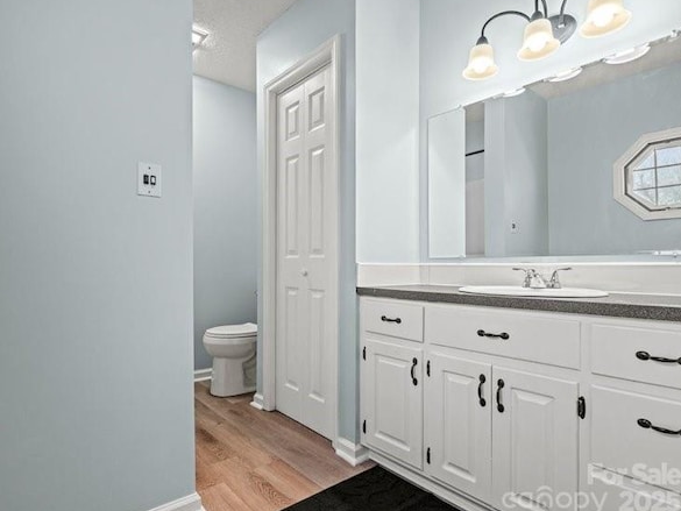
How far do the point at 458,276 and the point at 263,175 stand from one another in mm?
1447

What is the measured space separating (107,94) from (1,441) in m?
1.17

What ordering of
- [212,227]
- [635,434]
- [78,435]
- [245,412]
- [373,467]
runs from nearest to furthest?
[635,434]
[78,435]
[373,467]
[245,412]
[212,227]

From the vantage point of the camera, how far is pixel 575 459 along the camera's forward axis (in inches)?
49.5

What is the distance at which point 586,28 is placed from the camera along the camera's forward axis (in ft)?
5.31

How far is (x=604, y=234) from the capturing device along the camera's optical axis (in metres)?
1.69

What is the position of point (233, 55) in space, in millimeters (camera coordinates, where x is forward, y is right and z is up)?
(3147, -840, 1567)

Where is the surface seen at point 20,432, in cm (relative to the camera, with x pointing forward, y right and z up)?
(125, -100, -55)

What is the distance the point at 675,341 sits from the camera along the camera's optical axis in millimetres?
1079

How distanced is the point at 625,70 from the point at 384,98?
1.08 meters

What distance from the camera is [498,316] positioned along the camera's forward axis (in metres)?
1.45

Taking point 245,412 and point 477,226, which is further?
point 245,412

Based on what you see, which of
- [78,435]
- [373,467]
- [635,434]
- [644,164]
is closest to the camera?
[635,434]

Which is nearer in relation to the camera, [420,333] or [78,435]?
[78,435]

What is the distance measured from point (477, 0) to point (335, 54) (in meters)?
0.79

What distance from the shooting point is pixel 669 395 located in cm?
109

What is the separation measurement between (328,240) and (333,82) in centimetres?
86

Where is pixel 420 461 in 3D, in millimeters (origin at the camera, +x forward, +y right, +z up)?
(1727, 339, -872)

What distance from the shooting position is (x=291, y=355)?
102 inches

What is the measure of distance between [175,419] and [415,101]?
2055 mm

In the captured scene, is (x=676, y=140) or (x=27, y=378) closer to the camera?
(x=27, y=378)

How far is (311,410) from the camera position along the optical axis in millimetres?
2411

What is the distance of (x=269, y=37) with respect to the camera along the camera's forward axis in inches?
109
